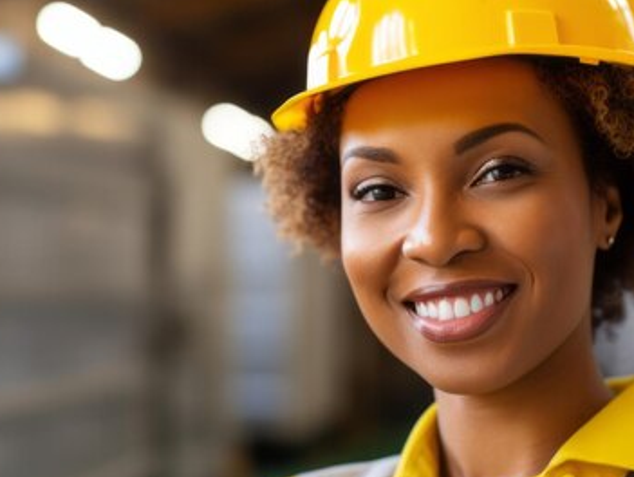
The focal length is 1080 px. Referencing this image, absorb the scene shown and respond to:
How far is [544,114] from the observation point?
1413 mm

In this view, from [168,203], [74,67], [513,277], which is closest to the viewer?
[513,277]

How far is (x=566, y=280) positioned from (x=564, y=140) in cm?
19

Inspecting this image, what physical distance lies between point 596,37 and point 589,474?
567 mm

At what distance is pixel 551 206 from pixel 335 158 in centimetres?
45

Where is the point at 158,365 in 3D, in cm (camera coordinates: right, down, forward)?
(-107, 86, 725)

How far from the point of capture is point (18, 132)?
5.08m

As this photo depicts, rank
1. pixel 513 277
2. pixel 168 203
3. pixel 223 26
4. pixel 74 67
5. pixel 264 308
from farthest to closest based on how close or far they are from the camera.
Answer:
pixel 223 26 > pixel 264 308 > pixel 168 203 > pixel 74 67 > pixel 513 277

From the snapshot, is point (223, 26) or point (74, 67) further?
point (223, 26)

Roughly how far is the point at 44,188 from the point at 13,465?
1.38 meters

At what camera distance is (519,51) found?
136cm

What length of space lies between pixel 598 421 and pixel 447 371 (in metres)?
0.22

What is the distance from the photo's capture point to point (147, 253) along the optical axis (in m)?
7.02

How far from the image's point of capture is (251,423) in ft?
34.4

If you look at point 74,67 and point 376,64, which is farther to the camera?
point 74,67

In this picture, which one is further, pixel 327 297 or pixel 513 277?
pixel 327 297

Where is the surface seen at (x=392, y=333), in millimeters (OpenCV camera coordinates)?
(101, 127, 1450)

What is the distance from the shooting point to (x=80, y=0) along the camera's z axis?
11585 millimetres

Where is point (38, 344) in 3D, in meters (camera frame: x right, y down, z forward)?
(-1.41, 0.54, 5.44)

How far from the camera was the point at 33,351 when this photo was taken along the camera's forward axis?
5.38 meters

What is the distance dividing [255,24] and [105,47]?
13.2ft

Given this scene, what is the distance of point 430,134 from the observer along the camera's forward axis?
1382mm

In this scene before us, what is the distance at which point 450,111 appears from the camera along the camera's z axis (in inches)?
54.4
